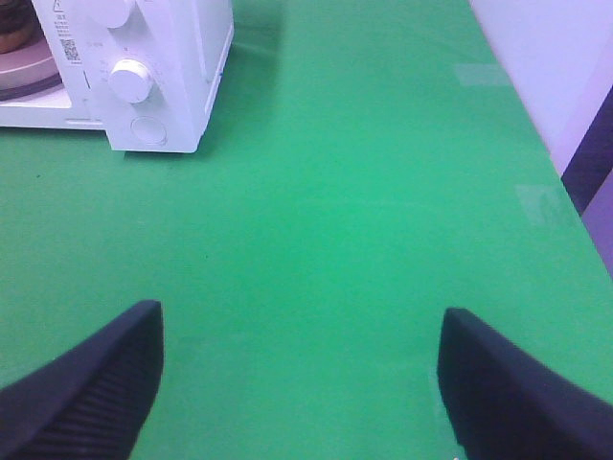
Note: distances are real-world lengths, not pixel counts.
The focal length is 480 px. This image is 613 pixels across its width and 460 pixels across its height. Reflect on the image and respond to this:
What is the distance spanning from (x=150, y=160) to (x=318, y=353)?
293 millimetres

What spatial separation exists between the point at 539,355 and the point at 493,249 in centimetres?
10.5

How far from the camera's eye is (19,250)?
0.446 metres

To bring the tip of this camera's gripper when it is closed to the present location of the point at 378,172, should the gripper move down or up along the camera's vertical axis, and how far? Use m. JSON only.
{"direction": "up", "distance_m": 0.076}

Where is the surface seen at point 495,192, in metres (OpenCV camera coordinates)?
(0.196, -0.021, 0.500)

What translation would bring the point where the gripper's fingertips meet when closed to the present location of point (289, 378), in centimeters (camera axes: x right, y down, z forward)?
(-1.3, 9.3, 24.2)

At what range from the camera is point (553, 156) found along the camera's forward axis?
594 millimetres

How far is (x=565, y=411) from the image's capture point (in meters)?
0.077

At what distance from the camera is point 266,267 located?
43.3cm

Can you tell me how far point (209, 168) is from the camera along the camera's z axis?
0.525 metres

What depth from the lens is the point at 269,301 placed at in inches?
16.08

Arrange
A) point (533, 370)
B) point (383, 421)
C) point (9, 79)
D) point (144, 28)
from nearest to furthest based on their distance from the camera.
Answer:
1. point (533, 370)
2. point (383, 421)
3. point (144, 28)
4. point (9, 79)

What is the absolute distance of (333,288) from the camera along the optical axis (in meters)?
0.417

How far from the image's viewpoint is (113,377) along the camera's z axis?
0.287ft

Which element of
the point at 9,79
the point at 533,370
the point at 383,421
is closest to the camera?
the point at 533,370

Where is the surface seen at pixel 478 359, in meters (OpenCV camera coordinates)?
(0.036, 0.031, 0.101)

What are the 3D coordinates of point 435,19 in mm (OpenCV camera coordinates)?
(203, -306, 766)

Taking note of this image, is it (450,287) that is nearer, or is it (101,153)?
(450,287)

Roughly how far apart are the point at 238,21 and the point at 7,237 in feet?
1.565

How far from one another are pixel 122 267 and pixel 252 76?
33.5 centimetres

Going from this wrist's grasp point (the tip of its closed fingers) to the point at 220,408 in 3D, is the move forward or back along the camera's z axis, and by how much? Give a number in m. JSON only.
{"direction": "forward", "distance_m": 0.227}

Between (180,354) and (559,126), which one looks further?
(559,126)

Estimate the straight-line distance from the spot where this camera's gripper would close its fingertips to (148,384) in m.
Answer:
0.038

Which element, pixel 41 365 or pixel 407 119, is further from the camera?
pixel 407 119

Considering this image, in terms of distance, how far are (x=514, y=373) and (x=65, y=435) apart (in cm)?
7.6

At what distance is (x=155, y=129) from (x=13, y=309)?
0.209 m

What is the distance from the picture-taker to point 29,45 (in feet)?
1.812
